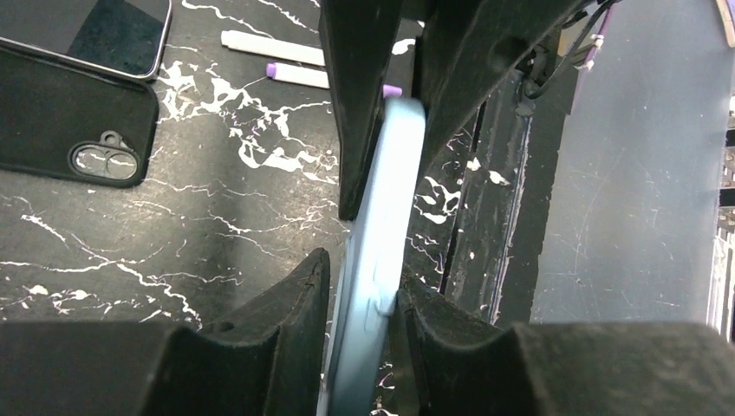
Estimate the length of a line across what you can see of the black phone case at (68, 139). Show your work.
Real size: about 7.2 cm
Endpoints: (62, 178), (80, 71)
Size in pixels = sqrt((80 - 62)^2 + (178 - 71)^2) = 109 px
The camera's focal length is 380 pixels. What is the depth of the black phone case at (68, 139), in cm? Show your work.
Distance = focal length * real size / size in pixels = 380 * 7.2 / 109 = 25.1 cm
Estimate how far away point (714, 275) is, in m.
0.60
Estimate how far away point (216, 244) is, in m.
0.28
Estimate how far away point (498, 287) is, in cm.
39.7
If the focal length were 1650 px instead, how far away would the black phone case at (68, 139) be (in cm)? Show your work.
Distance = focal length * real size / size in pixels = 1650 * 7.2 / 109 = 109.0 cm
